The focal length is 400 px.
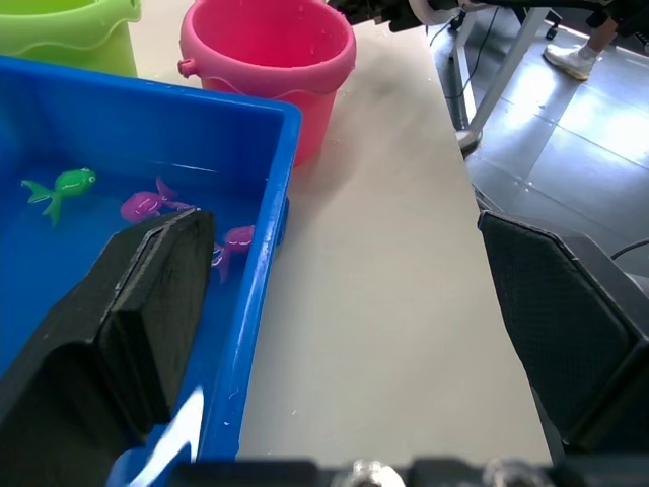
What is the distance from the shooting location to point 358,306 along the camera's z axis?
26.0 cm

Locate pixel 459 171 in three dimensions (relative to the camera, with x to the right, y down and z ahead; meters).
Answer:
(0.120, -0.062, 0.356)

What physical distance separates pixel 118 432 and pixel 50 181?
0.792ft

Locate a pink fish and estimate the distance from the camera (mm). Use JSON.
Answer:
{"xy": [234, 244], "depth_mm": 238}

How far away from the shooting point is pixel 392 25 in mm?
400

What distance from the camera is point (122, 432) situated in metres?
0.064

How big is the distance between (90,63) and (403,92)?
11.40 inches

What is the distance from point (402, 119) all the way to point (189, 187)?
8.94 inches

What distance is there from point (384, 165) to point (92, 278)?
30.8 centimetres

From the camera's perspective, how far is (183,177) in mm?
257

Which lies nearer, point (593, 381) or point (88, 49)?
point (593, 381)

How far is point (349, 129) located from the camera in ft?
1.213

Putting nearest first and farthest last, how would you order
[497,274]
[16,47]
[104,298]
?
1. [104,298]
2. [497,274]
3. [16,47]

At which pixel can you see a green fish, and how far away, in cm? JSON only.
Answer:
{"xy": [63, 187], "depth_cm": 24.2}

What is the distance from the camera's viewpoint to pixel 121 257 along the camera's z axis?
0.065 meters

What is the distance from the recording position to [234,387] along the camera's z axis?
0.442 feet

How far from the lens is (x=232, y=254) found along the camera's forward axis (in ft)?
0.788

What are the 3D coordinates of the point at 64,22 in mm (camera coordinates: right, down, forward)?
(-150, -126, 228)

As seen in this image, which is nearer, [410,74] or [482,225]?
[482,225]
